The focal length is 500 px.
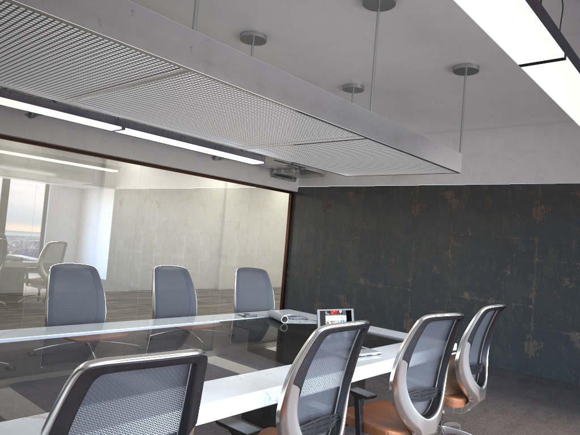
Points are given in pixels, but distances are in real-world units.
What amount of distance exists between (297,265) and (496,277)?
3.66m

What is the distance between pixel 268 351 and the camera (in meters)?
3.37

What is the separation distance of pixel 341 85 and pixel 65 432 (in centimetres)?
517

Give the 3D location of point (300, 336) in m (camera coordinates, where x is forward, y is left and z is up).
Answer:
(4.01, -0.08, -0.95)

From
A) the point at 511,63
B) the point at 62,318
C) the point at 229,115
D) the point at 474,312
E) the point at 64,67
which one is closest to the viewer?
the point at 64,67

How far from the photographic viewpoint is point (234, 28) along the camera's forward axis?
14.7 feet

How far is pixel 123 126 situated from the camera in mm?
4927

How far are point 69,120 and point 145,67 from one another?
8.30 ft

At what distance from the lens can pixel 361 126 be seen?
3589 mm

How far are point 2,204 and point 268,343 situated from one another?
4.03 meters

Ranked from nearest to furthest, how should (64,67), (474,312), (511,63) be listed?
(64,67) → (511,63) → (474,312)

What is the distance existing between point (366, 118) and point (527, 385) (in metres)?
4.30

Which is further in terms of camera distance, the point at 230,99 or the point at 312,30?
the point at 312,30

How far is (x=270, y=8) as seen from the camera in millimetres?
4047

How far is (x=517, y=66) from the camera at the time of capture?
15.9 ft

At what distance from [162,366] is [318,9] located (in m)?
3.40

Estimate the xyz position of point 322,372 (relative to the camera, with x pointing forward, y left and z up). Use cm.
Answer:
(236, -15, -73)

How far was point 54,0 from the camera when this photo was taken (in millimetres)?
1961

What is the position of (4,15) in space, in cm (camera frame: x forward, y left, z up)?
(204, 116, 82)

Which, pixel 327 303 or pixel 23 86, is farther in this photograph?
pixel 327 303

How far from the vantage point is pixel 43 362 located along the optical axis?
2661mm

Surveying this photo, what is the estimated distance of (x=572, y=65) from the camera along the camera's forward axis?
2455mm

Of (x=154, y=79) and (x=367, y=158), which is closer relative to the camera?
(x=154, y=79)
